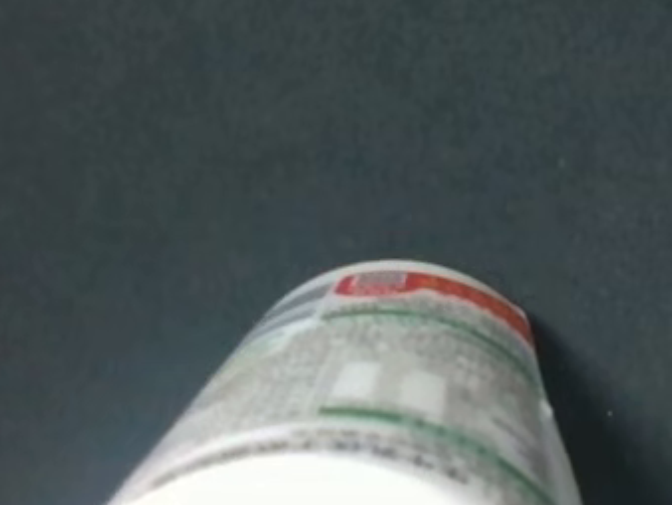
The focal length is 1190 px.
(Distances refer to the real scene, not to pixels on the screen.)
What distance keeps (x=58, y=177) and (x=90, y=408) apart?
4.0 cm

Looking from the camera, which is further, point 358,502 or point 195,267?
point 195,267

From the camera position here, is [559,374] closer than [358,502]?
No

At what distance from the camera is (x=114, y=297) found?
0.695ft

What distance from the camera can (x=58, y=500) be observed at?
8.55 inches

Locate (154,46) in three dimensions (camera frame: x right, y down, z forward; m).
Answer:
(-0.030, -0.034, 0.206)

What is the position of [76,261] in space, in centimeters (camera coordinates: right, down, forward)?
(-4.4, 0.2, 21.1)

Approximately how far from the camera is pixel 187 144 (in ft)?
0.680

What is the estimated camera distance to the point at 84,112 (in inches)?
8.18

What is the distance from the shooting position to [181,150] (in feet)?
0.681

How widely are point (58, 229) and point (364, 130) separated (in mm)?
55

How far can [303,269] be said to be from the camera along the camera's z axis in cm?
20.9

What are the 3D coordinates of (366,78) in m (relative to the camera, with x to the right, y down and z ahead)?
(0.005, -0.029, 0.204)

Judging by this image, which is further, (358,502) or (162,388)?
(162,388)

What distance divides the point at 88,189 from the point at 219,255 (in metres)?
0.024

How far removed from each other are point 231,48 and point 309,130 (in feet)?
0.060

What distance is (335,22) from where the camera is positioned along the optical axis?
0.666ft

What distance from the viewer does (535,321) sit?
20.8 cm

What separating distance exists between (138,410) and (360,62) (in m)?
0.072

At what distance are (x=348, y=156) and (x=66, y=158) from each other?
48 millimetres

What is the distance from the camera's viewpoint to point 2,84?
0.208 meters
